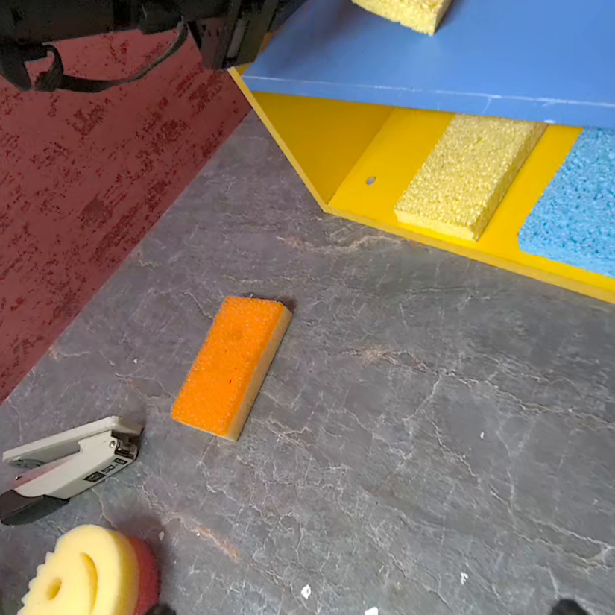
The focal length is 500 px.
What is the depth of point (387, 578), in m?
0.303
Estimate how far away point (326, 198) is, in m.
0.475
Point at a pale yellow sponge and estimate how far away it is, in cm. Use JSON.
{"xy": [454, 194], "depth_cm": 38.4}
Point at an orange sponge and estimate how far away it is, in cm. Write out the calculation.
Pixel: (250, 325)
Edges: (202, 430), (260, 299)
Size in pixels = √((260 - 202)² + (430 - 299)²) = 143 px
Physical size ≈ 11.6 cm
Depth = focal length × physical size / size in pixels = 500 × 11.6 / 143 = 40.6 cm
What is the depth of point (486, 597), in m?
0.275
